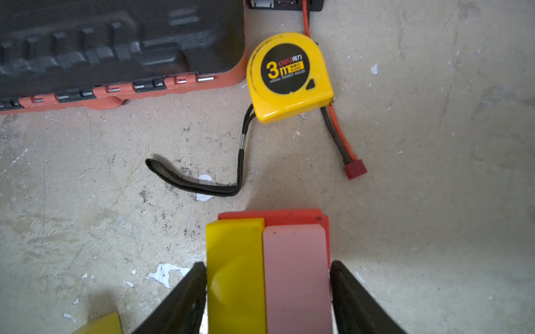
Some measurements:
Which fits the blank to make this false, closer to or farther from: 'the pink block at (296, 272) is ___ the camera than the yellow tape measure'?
farther from

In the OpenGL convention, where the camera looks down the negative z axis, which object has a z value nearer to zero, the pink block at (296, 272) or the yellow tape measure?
the pink block

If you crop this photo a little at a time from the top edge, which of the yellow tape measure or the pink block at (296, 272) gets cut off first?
the yellow tape measure

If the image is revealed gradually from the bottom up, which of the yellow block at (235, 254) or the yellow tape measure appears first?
the yellow block

